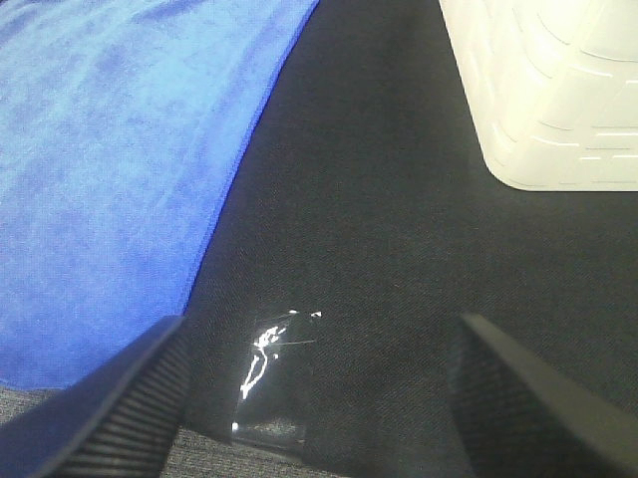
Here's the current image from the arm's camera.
Q: distance between the spot at (594, 86) and the spot at (382, 45)? Report lengths in millimetres. Answer in a sentence.

A string stretched from the spot at (594, 86) to the spot at (382, 45) would measure 246 millimetres.

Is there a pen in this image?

no

Give the pixel coordinates of the towel.

(111, 168)

